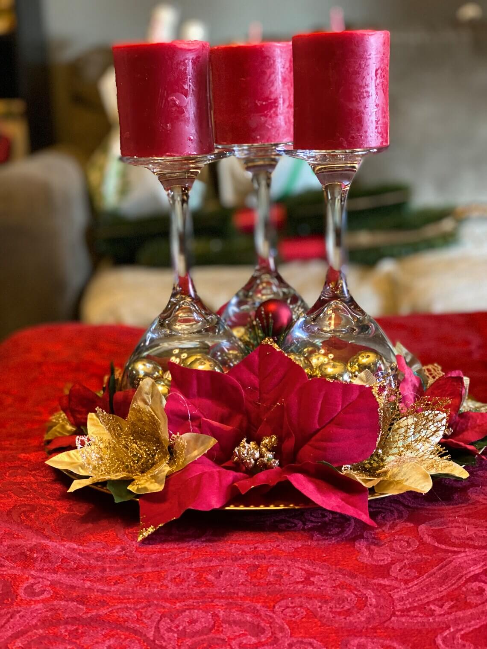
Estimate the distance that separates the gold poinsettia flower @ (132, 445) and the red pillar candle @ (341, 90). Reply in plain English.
Straight line: 11.3 in.
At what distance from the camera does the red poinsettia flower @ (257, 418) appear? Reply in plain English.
Depth: 33.0 in.
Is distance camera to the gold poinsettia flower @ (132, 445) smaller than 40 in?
Yep.
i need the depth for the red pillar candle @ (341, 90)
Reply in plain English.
Maybe 32.7 in.
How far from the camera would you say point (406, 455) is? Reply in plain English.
It's 32.5 in away.
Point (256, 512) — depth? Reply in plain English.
About 32.0 in.
